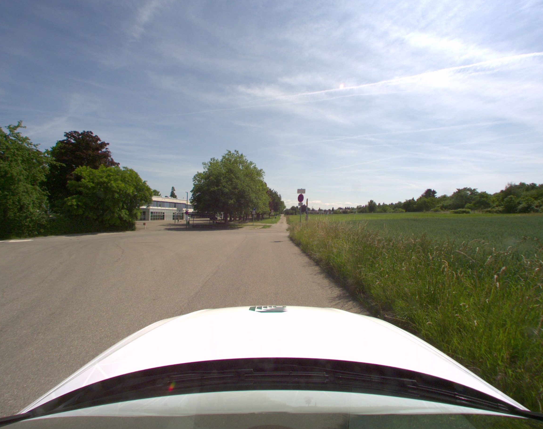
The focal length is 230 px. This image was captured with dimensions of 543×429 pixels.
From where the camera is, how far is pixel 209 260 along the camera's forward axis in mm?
8599

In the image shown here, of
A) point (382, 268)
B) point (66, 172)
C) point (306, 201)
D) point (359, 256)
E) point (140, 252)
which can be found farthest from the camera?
point (66, 172)

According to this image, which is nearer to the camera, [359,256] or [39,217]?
[359,256]

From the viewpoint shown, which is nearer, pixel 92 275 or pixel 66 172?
pixel 92 275

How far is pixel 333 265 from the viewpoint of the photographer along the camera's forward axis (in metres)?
6.11

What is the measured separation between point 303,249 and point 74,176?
34240mm

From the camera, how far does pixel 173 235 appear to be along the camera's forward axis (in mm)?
24197

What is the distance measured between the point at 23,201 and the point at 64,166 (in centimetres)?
965

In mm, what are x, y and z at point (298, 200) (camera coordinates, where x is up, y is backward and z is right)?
(989, -16736, 1935)

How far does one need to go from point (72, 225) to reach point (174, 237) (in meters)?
16.1

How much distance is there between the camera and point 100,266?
7632mm

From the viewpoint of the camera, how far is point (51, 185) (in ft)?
118

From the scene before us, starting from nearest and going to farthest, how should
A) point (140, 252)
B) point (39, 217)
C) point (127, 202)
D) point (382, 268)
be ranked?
point (382, 268) < point (140, 252) < point (39, 217) < point (127, 202)

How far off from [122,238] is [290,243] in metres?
18.3

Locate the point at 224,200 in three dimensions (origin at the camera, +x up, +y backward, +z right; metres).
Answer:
(2.15, -35.34, -7.44)

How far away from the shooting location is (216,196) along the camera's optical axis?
3977 centimetres

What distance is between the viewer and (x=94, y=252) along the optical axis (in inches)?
446

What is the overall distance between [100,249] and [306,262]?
39.0 ft

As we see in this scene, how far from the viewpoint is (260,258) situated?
8873 millimetres

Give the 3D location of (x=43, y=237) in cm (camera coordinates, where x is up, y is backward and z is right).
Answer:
(-245, -2385, -2472)

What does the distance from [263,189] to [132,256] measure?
4463 cm

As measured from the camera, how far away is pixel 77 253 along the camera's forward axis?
36.1ft

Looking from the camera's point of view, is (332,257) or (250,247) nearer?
(332,257)
